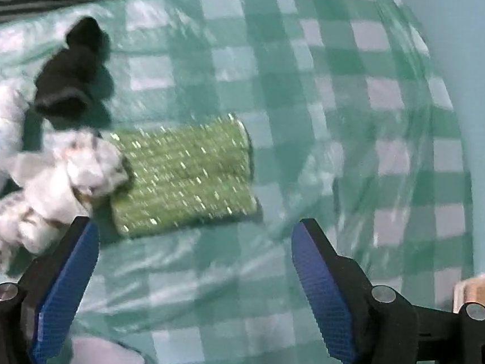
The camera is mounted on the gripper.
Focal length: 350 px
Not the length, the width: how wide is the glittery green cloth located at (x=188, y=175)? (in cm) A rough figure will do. Roughly 9 centimetres.
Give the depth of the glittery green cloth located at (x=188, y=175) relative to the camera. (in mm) Looks like 250 millimetres.
